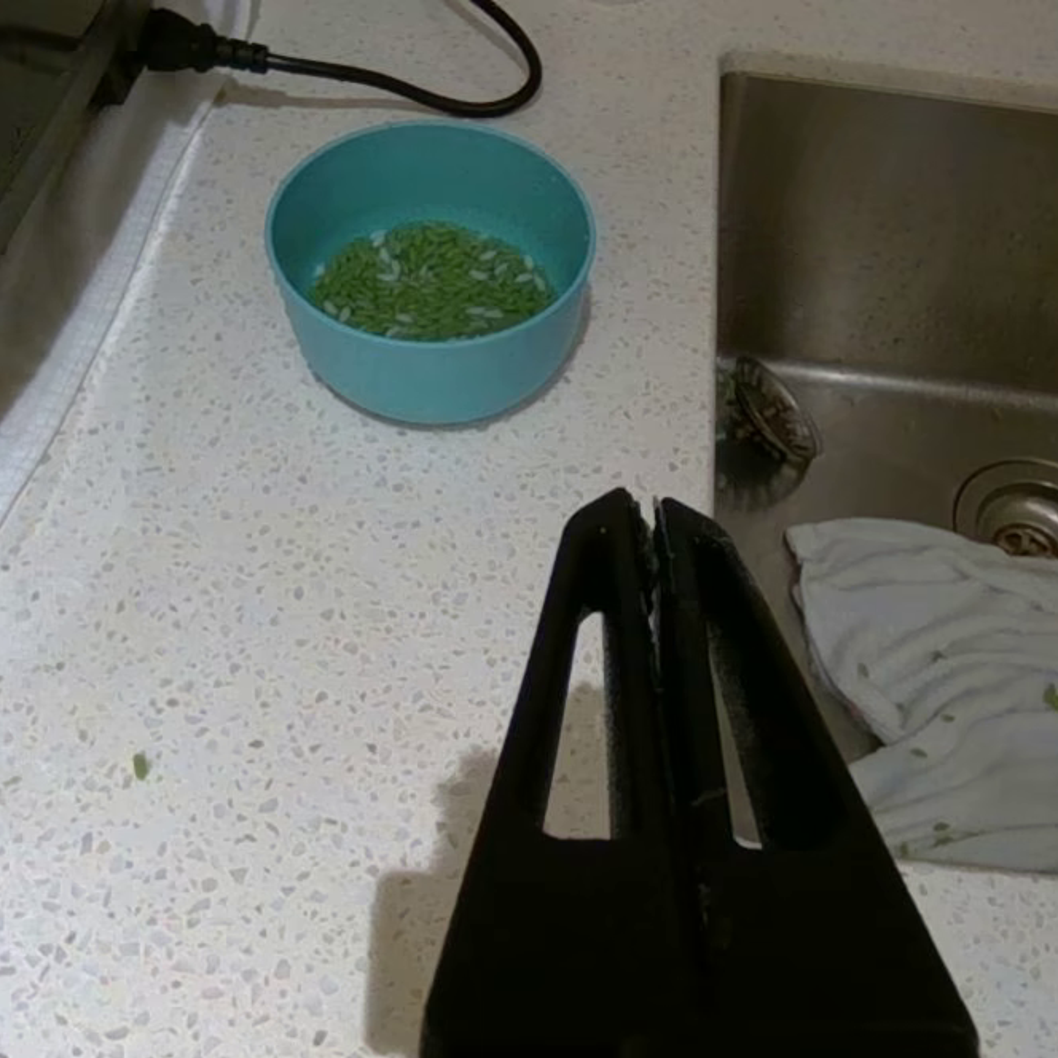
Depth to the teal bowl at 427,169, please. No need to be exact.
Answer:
37 centimetres.
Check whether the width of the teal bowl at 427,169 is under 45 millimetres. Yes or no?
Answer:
No.
